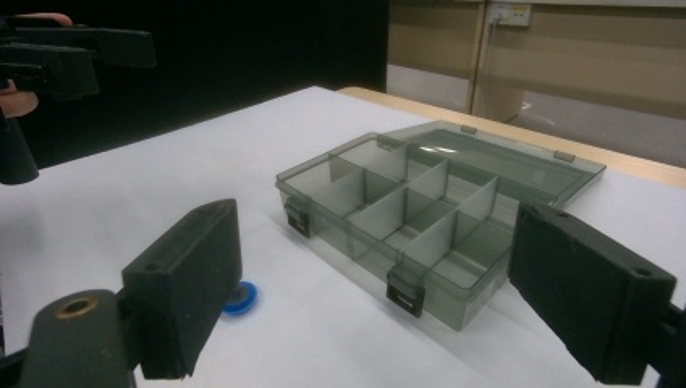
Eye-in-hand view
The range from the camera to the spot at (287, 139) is 481 mm.
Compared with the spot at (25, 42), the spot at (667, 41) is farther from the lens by 793 mm.
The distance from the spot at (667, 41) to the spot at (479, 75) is 680 mm.
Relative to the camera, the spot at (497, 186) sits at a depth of 295 mm.
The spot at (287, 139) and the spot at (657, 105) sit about 1259 mm from each other.
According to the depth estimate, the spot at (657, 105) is 1103 mm from the camera.
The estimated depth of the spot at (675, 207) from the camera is 314 mm.
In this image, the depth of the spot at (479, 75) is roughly 1620 mm.
